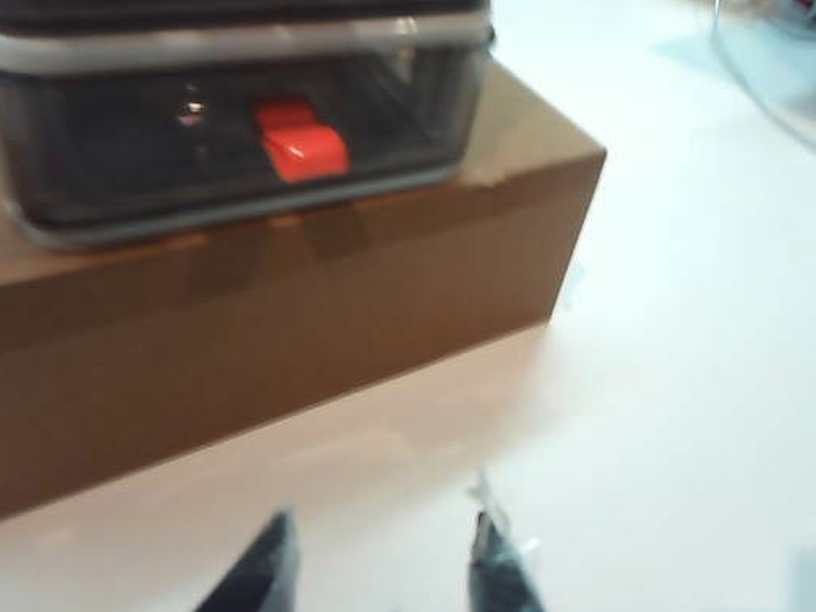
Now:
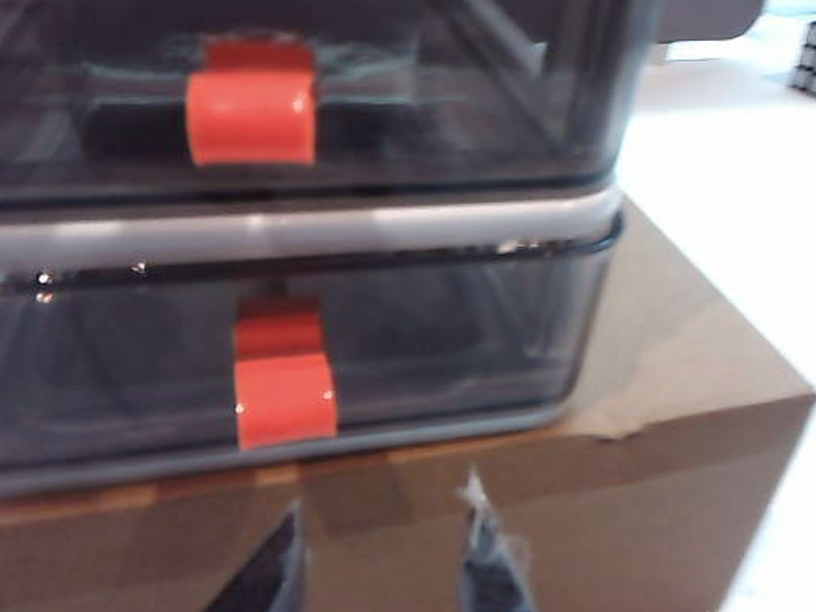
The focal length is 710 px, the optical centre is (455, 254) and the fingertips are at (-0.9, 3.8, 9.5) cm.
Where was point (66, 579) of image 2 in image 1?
[146, 304]
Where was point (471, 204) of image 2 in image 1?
[409, 17]
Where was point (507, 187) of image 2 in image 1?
[428, 6]
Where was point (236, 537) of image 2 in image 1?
[260, 265]
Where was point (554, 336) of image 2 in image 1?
[452, 117]
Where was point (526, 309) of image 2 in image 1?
[425, 104]
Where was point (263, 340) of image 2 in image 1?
[279, 120]
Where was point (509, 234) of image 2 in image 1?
[431, 38]
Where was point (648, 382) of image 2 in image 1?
[505, 152]
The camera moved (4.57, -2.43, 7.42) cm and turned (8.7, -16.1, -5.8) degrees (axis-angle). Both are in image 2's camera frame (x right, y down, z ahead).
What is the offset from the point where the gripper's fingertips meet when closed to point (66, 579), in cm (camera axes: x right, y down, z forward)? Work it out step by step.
Match in image 1: (146, 304)
Lens distortion: small
Corrected for the turn = (146, 304) rotated by (-8.7, 16.1, 5.8) degrees = (351, 386)
Parallax in x = 351 - 66 = 285 px
Pixels from centre = 351 - 455 = -104 px
Depth = (focal length * move right - pixels from centre * move ahead) / parallax = (710 * 4.57 - (-104) * 7.42) / 285 = (3244.7 - (-771.68)) / 285 = 4016.38 / 285 = 14.1 cm
Right of the camera = (x - centre x) * depth / focal length = (66 - 455) * 14.1 / 710 = -7.7 cm
Down from the camera = (y - centre y) * depth / focal length = (579 - 254) * 14.1 / 710 = 6.5 cm
From the fingertips = (right, down, depth) - fingertips = (-7.7, 6.5, 14.1) - (-0.9, 3.8, 9.5) = (-6.8, 2.7, 4.6) cm
Would closing now pinch that exact spot? no
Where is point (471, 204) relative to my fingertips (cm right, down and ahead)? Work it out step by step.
Match in image 1: (409, 17)
Lens distortion: small
Corrected for the turn = (409, 17) rotated by (-8.7, 16.1, 5.8) degrees = (628, 135)
Parallax in x = 628 - 471 = 157 px
Pixels from centre = 628 - 455 = 173 px
Depth = (focal length * move right - pixels from centre * move ahead) / parallax = (710 * 4.57 - 173 * 7.42) / 157 = (3244.7 - 1283.66) / 157 = 1961.04 / 157 = 12.5 cm
Right of the camera = (x - centre x) * depth / focal length = (471 - 455) * 12.5 / 710 = 0.3 cm
Down from the camera = (y - centre y) * depth / focal length = (204 - 254) * 12.5 / 710 = -0.9 cm
From the fingertips = (right, down, depth) - fingertips = (0.3, -0.9, 12.5) - (-0.9, 3.8, 9.5) = (1.2, -4.7, 3.0) cm
Would closing now pinch that exact spot? no
